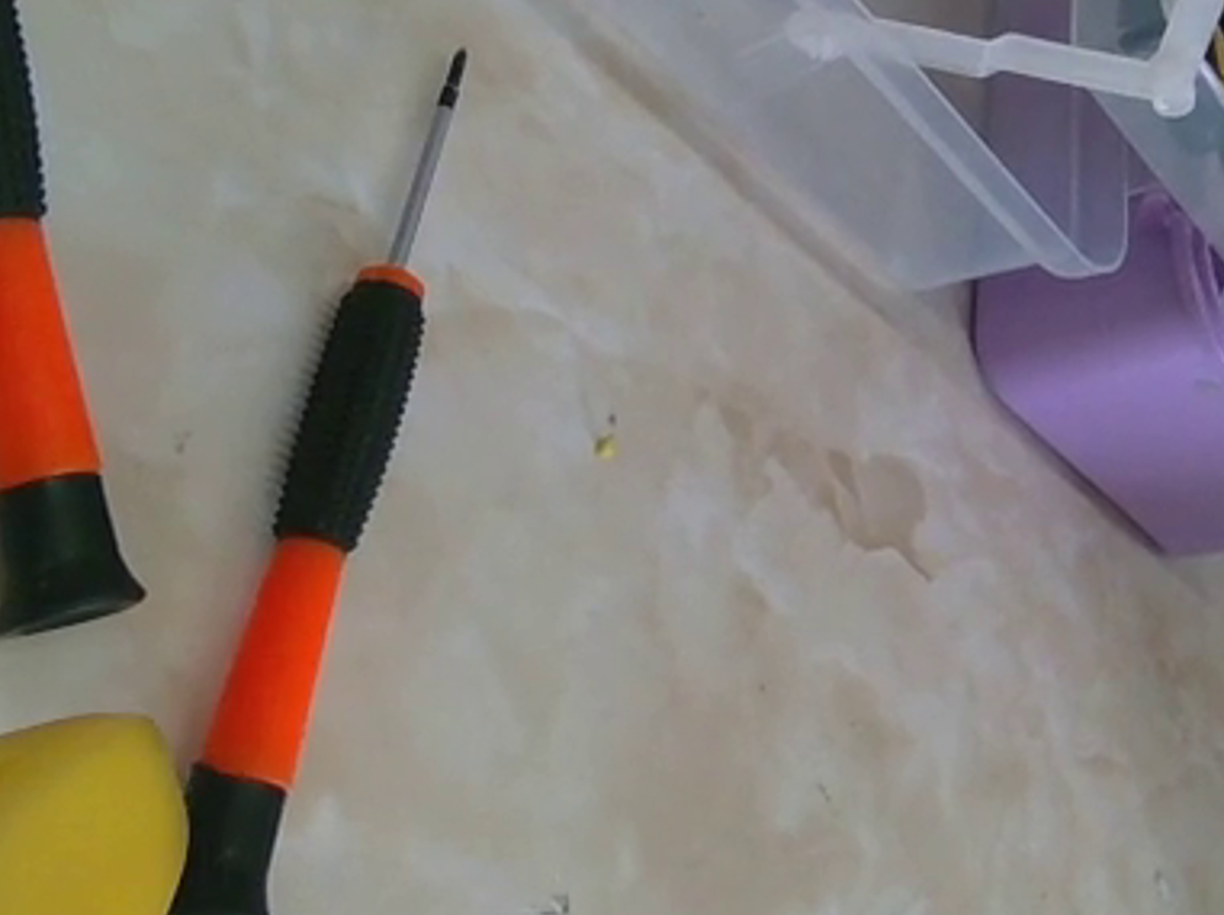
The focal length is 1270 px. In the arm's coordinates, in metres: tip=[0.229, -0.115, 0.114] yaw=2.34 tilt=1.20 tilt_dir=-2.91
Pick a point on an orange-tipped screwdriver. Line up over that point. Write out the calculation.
Orange-tipped screwdriver: at (239, 778)
Where the gripper would land: (116, 855)
Error right in the image ≈ 0.008 m
Error up in the image ≈ 0.009 m
Image right, in the arm's axes = (cos(yaw), sin(yaw)) = (cos(2.34), sin(2.34)) = (-0.696, 0.718)
Image up, in the arm's axes = (-sin(yaw), cos(yaw)) = (-0.718, -0.696)
Move = error right × image right + error up × image up = 0.008 × (-0.696, 0.718) + 0.009 × (-0.718, -0.696) = (-0.012, -0.001) m
Target = tip + move = (0.229, -0.115) + (-0.012, -0.001) = (0.217, -0.116) m
Length of the move = √((-0.012)² + (-0.001)²) = 0.012 m
Lined up before the move (within 0.02 m)? 0.012 < 0.02, so yes
